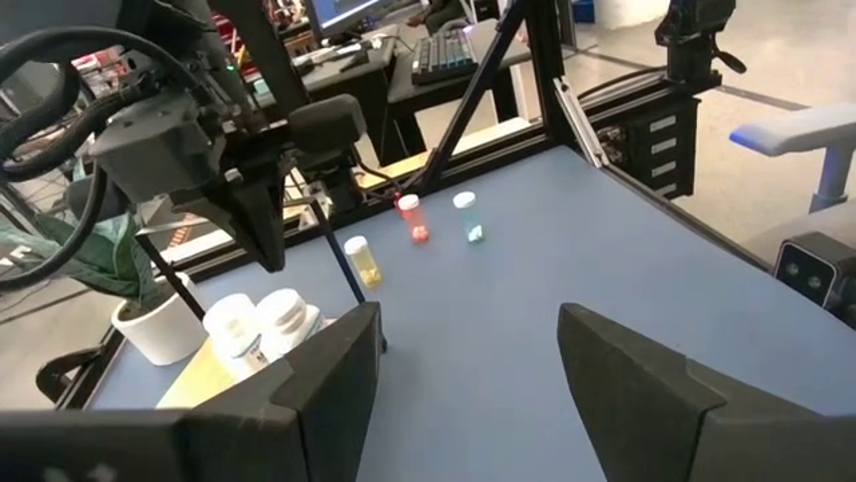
The left/right displacement of the small white bottle at [230, 323] relative to the tool tip is 170 millimeters left.
In the gripper's own frame, the small white bottle at [230, 323]'s up/down displacement from the approach line is 119 millimeters down.
Counting only the direction the gripper points, the white cap at [464, 198] is ahead of the jaw tips by 428 millimeters.
Looking down the gripper's axis, the fingertips are behind the small white bottle at [230, 323] by 202 millimeters.
